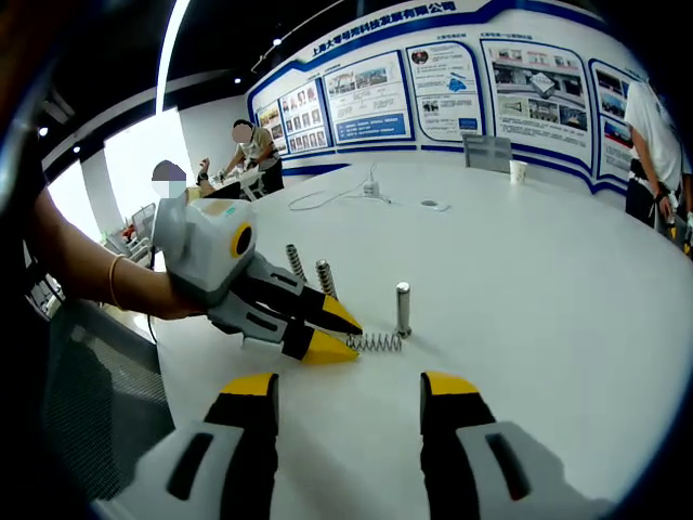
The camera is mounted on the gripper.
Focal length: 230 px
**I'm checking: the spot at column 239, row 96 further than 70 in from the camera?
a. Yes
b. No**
a

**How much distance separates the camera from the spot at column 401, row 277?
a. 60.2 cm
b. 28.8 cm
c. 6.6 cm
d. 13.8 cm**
b

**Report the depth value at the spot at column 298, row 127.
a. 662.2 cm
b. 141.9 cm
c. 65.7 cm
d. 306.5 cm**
d

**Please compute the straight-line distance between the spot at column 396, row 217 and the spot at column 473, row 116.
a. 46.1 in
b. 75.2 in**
b

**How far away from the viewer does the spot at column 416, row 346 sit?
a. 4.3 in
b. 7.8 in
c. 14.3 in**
b

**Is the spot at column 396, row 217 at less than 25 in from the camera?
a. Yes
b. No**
a

